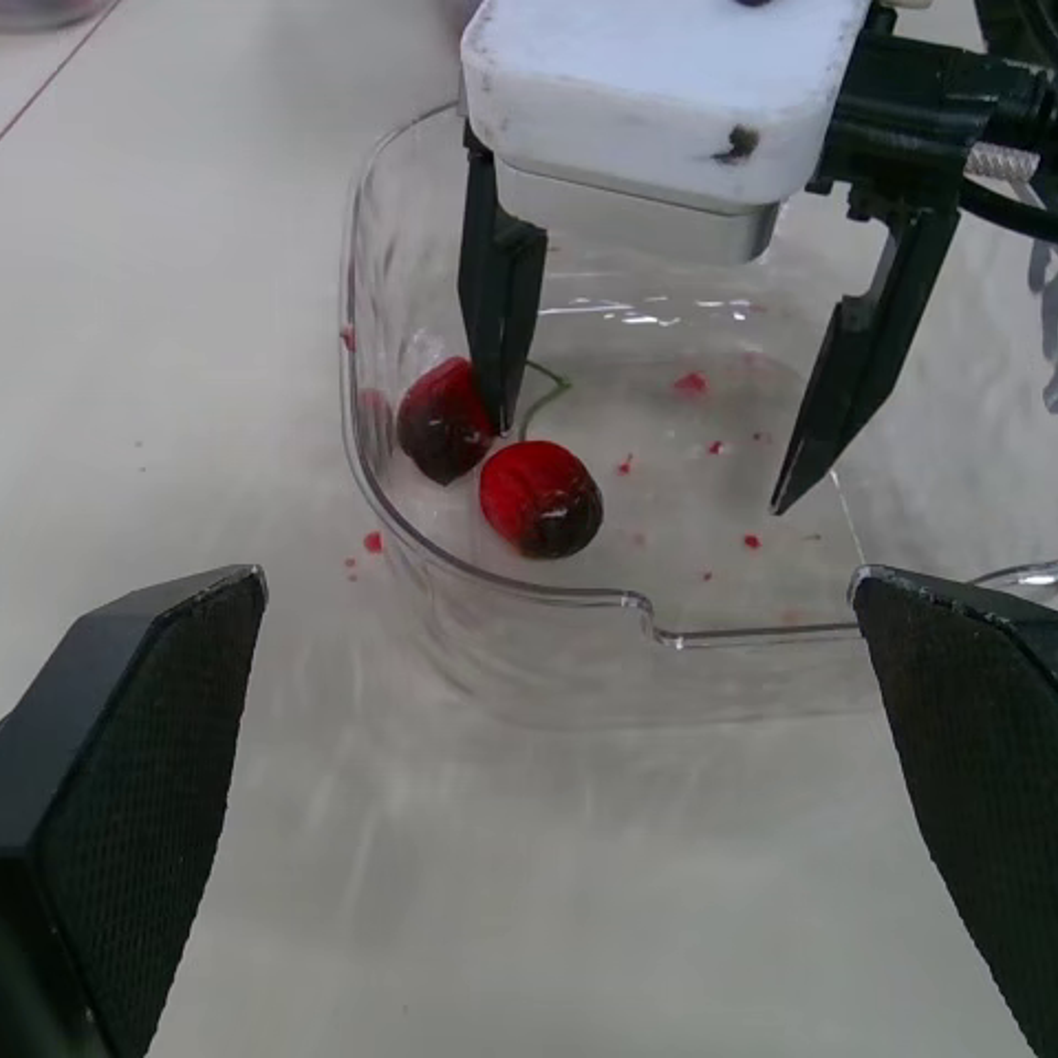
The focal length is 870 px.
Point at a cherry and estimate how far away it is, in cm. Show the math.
Location: (541, 501)
Opposite edges: (498, 455), (586, 543)
Apparent span = sqrt((586 - 498)**2 + (543 - 455)**2) = 124 px
Physical span ~ 3.3 cm
Distance from the camera = focal length * physical span / apparent span = 870 * 3.3 / 124 = 23.2 cm
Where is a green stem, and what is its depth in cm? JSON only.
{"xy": [560, 384], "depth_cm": 26.8}
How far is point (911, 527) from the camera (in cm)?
23.9
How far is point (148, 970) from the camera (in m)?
0.07
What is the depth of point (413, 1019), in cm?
17.2
